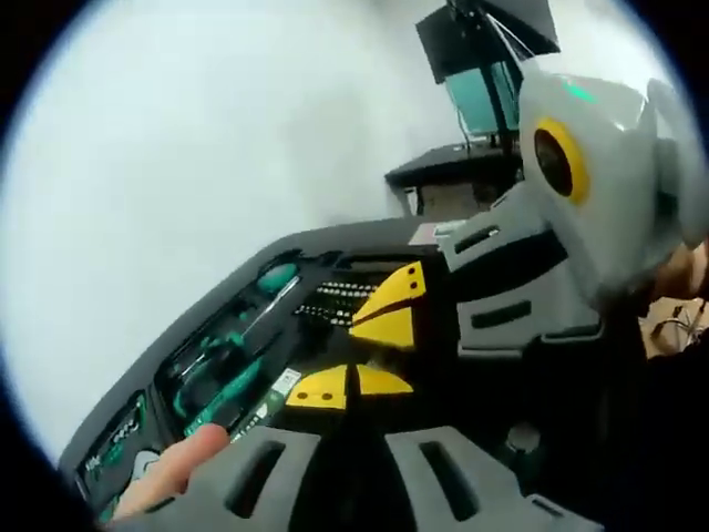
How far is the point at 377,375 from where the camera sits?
9.5 cm

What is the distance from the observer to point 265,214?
0.603 m

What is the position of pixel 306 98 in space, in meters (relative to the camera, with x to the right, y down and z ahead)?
(-0.189, -0.604, 0.676)

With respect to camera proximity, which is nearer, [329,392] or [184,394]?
[329,392]

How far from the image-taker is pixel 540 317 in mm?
71

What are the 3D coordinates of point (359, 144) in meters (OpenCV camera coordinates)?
(0.004, -0.525, 0.926)

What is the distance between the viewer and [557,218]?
0.215ft

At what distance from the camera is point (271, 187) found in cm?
61.5

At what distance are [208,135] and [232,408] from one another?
60.1 centimetres

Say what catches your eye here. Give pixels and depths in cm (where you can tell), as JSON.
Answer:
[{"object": "open black plastic toolbox", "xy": [222, 333], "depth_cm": 22.9}, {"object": "stand", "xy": [487, 67]}, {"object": "pale white bench", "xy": [166, 144]}]

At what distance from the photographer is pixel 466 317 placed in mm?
93

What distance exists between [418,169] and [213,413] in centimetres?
112.4

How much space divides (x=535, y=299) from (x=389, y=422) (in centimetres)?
7.3

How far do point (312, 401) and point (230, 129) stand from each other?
667 millimetres

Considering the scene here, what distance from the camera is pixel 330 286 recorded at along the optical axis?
0.240 metres

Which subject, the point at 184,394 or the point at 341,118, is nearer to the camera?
the point at 184,394

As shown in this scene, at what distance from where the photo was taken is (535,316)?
72 mm

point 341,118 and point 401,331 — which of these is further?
point 341,118
